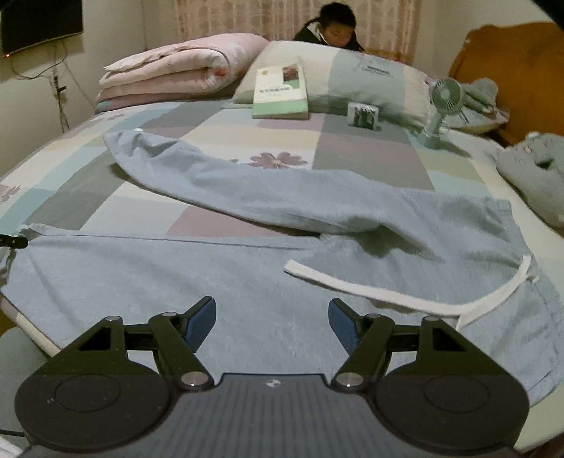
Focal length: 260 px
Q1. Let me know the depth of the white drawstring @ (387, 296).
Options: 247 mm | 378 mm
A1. 247 mm

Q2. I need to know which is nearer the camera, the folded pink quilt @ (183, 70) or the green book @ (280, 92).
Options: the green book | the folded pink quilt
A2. the green book

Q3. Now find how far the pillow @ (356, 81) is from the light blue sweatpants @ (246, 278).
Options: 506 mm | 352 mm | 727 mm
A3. 727 mm

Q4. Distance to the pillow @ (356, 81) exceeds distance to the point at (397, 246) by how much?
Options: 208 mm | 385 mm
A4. 385 mm

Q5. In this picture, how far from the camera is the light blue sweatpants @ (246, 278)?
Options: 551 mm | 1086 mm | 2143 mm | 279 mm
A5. 279 mm

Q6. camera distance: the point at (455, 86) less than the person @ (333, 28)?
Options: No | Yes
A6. Yes

